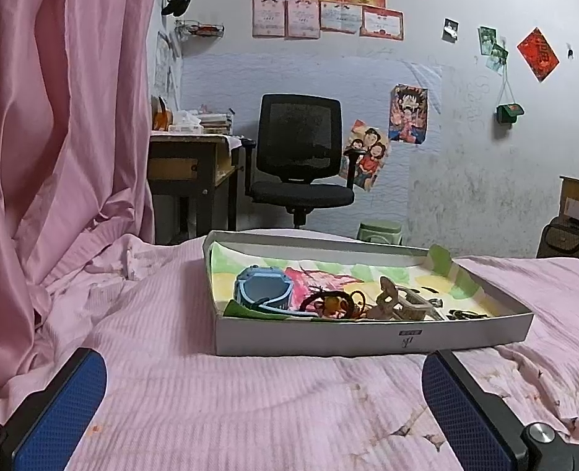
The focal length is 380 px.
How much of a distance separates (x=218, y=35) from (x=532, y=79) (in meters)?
2.22

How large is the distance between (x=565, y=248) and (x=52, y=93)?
72.48 inches

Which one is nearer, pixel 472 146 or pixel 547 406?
pixel 547 406

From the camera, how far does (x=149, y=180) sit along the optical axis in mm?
1099

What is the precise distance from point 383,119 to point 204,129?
1.12m

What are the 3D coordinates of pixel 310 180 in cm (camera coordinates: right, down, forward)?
(12.2, -31.4, 217.9)

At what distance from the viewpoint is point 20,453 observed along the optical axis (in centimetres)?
5.4

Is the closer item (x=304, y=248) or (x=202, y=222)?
(x=304, y=248)

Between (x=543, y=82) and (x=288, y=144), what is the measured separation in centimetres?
202.2

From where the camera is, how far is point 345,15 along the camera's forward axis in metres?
2.09

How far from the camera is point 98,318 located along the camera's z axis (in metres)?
0.57

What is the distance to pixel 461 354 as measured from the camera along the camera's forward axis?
32.7 centimetres

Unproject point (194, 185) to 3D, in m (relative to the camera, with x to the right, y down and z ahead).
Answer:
(-0.286, -0.151, 1.119)

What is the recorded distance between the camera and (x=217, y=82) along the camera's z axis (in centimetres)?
213.8

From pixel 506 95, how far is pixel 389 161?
104.3 cm

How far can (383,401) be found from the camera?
0.23 metres

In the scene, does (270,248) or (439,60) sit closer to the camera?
(270,248)

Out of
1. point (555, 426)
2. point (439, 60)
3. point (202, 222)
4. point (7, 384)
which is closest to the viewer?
point (555, 426)

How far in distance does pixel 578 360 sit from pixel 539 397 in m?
0.11

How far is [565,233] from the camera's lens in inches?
54.93

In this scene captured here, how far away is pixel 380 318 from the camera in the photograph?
1.204ft

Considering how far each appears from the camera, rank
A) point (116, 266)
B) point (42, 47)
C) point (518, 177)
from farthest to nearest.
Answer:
point (518, 177)
point (116, 266)
point (42, 47)

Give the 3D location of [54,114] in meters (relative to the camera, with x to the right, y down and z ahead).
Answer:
(-0.346, -0.183, 0.469)
